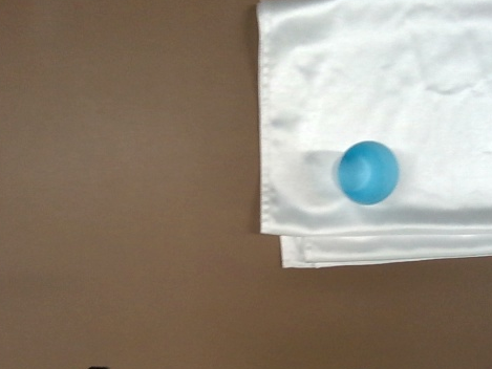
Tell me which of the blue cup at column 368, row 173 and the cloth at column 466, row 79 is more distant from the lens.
It's the cloth.
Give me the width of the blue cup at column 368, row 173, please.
About 7.0 cm, judging by the image.
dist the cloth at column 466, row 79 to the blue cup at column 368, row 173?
Around 21.8 cm, point to point.
